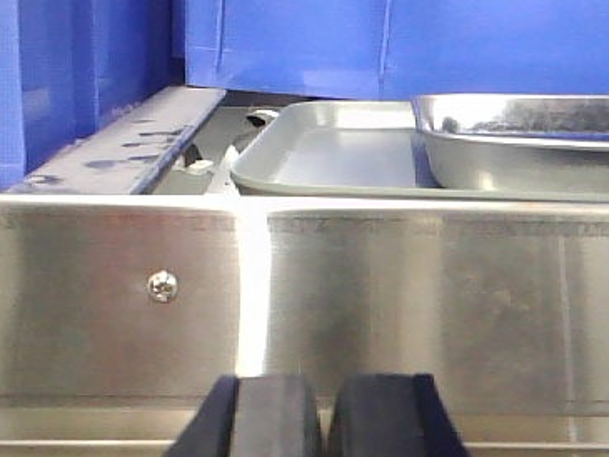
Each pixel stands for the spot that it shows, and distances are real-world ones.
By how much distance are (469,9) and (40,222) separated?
34.4cm

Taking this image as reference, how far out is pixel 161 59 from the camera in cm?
49.1

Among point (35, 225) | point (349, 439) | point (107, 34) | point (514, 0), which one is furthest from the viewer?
point (514, 0)

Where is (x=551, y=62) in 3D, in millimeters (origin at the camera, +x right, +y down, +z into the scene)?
(152, -102, 506)

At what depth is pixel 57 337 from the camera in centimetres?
23.6

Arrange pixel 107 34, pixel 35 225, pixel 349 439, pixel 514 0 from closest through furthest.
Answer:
1. pixel 349 439
2. pixel 35 225
3. pixel 107 34
4. pixel 514 0

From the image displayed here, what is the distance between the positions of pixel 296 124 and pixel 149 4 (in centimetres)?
11.1

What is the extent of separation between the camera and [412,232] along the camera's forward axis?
0.231 meters

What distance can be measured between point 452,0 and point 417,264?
30.6 cm

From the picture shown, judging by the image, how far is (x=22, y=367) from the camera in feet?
0.778

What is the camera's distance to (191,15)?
495mm

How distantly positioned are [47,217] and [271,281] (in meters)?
0.064

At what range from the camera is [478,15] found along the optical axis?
0.497 meters

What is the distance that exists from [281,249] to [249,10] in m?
0.299

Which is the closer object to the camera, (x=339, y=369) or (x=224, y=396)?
(x=224, y=396)

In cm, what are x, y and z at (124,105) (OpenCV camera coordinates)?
(-9.0, -6.2, 41.3)

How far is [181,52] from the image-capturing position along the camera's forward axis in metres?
0.511

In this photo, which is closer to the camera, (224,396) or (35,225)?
(224,396)

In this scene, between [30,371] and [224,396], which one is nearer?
[224,396]

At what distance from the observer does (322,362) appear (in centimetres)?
23.5

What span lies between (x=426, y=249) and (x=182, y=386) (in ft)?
0.261

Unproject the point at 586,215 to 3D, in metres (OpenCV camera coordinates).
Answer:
(0.078, -0.003, 0.228)

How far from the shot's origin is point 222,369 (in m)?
0.239
